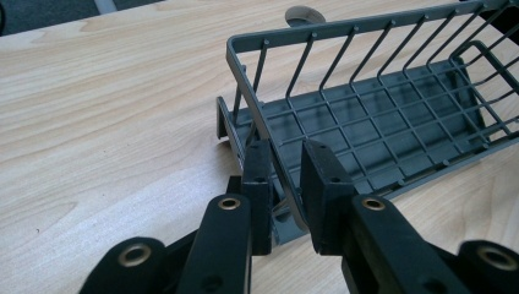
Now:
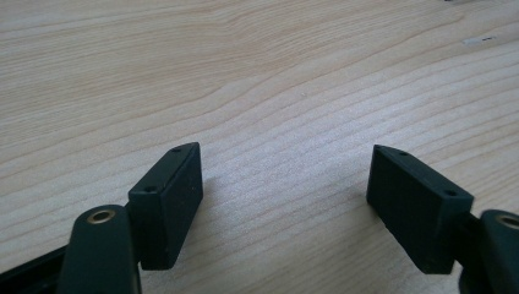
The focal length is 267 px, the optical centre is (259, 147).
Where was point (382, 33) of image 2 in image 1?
out of view
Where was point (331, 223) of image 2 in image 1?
out of view
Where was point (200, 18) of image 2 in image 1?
out of view
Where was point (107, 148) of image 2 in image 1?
out of view
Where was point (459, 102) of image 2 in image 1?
out of view
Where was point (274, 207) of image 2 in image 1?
out of view
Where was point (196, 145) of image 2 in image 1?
on the gripper
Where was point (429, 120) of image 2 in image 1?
out of view
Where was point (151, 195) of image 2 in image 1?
on the gripper
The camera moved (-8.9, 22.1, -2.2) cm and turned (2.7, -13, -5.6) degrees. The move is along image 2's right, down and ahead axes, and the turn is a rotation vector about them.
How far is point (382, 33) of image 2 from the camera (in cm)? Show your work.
Match in image 1: out of view, so can't triangulate
Depth ≈ 15.8 cm
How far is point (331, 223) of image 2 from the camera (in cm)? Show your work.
Match in image 1: out of view, so can't triangulate
Depth ≈ 10.4 cm
